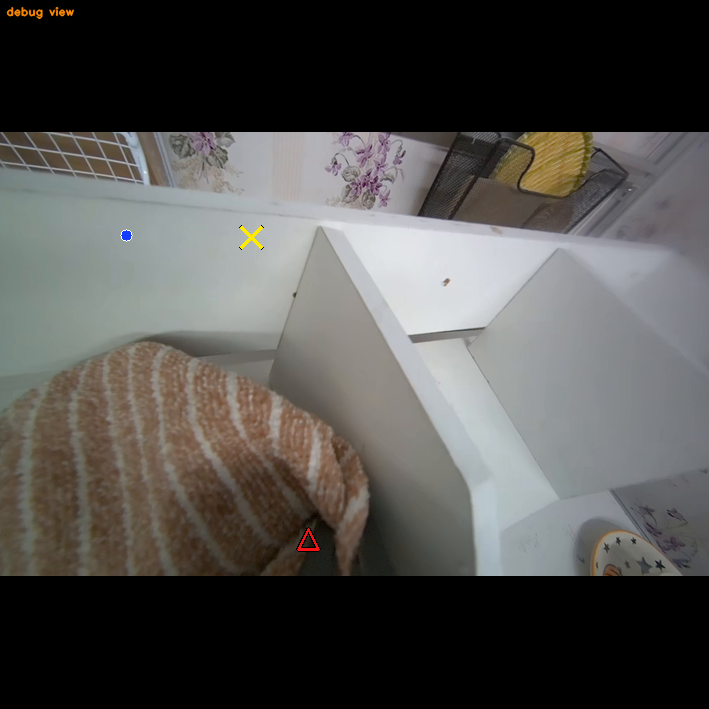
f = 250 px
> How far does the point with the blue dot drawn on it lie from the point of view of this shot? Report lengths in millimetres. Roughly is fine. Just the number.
89
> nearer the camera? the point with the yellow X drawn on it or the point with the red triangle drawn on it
point with the red triangle drawn on it
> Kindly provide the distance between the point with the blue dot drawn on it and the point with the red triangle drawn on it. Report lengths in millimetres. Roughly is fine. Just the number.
115
